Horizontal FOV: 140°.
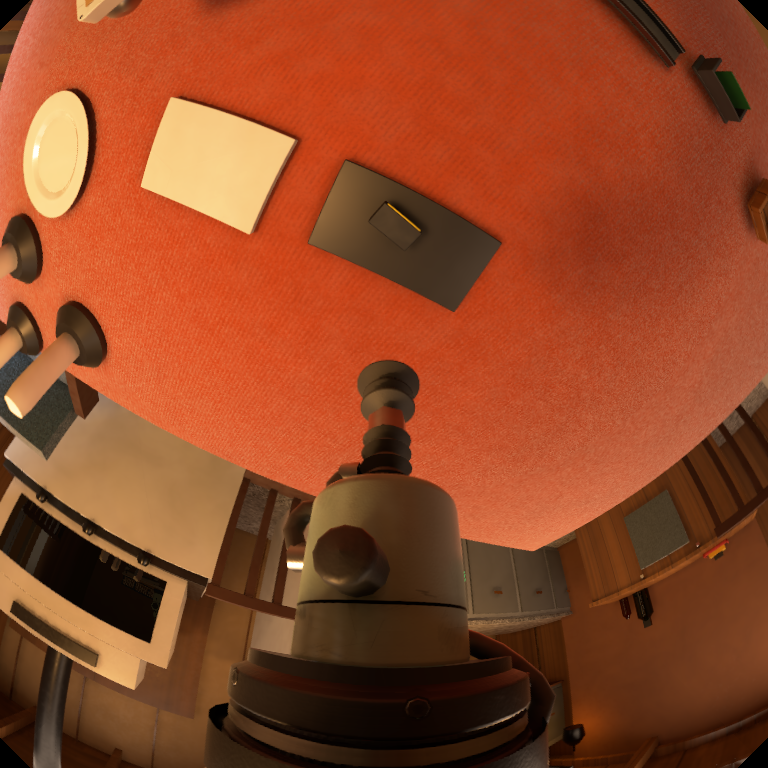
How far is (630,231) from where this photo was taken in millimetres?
354

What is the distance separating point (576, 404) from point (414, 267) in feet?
1.515

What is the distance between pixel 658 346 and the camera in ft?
1.589

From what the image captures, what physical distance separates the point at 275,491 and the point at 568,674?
13.921 ft

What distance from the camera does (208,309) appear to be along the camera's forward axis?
0.476 m

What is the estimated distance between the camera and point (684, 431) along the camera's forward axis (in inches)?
26.02

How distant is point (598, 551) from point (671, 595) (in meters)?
1.089

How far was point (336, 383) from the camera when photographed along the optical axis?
57.4 cm

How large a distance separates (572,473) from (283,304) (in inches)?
33.42

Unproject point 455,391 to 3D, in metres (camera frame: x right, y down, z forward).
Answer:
(0.134, 0.014, 0.578)

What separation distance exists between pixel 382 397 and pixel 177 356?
1.981 ft

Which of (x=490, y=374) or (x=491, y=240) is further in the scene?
(x=490, y=374)

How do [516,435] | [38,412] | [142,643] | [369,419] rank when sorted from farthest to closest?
[142,643]
[38,412]
[516,435]
[369,419]

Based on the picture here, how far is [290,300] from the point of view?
46.8cm

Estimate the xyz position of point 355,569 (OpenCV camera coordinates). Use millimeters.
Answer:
(-5, 29, 44)

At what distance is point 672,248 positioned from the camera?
35.3cm

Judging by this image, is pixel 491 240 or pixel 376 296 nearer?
pixel 491 240

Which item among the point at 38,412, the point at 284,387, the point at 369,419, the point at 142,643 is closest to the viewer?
the point at 369,419

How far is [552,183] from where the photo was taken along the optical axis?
331 mm

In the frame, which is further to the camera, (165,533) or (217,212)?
(165,533)

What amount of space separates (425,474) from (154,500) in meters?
1.452

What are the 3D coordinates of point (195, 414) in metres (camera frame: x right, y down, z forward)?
(-0.444, 0.072, 0.648)

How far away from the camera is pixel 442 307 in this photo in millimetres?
470
